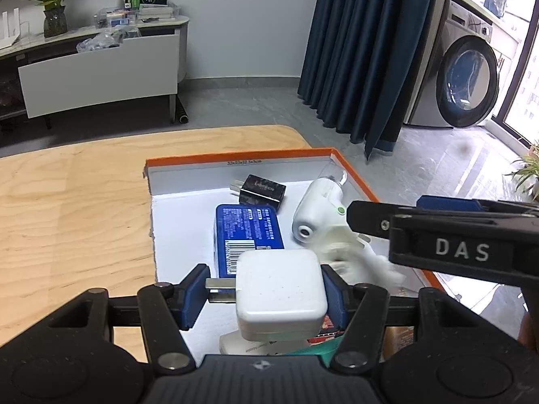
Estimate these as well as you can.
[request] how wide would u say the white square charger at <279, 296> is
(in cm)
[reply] About 3.8 cm.
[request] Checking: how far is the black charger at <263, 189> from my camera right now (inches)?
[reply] 13.0 in, roughly.
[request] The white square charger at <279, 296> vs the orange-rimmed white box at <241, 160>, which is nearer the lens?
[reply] Looks like the white square charger.
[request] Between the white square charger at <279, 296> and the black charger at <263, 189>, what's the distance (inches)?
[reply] It comes to 8.5 in.
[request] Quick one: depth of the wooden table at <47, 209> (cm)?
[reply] Somewhere near 29.2 cm.
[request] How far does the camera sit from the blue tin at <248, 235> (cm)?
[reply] Roughly 25.8 cm.
